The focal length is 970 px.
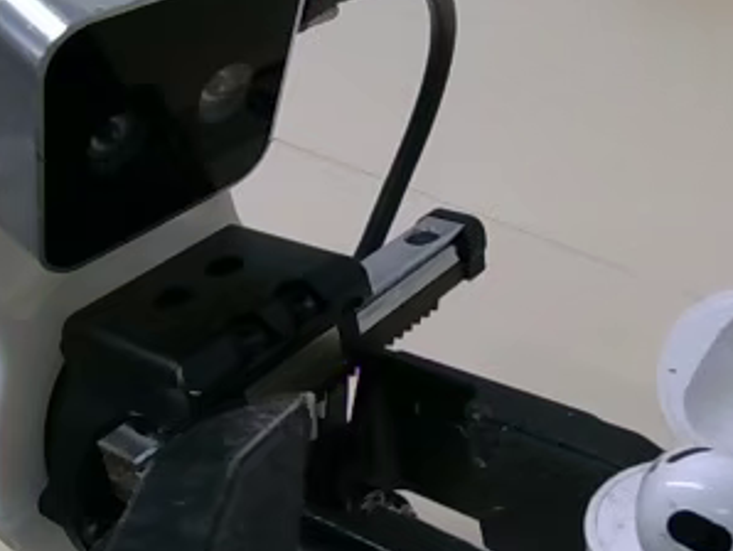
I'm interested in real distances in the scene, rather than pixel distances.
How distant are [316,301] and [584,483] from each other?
0.051 meters

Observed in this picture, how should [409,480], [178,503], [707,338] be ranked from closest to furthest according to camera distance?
[178,503]
[707,338]
[409,480]

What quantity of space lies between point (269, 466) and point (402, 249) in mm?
96

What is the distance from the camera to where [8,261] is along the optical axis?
143mm

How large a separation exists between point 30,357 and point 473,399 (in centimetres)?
6.8

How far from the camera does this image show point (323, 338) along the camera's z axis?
0.153 meters

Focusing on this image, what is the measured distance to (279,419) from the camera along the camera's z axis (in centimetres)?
9.2

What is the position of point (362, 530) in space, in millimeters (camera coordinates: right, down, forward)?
(0, 33, 124)

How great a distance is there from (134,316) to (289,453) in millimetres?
66

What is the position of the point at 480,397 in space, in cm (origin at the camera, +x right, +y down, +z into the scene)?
(1.8, 1.9, 15.0)

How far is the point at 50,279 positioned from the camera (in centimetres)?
14.9

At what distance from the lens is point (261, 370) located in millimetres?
143

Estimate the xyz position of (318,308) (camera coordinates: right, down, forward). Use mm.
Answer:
(-7, 5, 154)

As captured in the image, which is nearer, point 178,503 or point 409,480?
point 178,503

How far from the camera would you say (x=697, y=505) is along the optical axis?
9.7 cm

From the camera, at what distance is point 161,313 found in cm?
15.0

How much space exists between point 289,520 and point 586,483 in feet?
0.188

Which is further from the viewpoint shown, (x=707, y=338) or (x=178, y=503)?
(x=707, y=338)

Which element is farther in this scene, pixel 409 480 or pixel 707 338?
pixel 409 480

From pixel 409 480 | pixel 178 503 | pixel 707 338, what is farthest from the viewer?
pixel 409 480

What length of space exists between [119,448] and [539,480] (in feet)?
0.204

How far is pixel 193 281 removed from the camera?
157 millimetres

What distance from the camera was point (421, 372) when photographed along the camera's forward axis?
0.512 ft
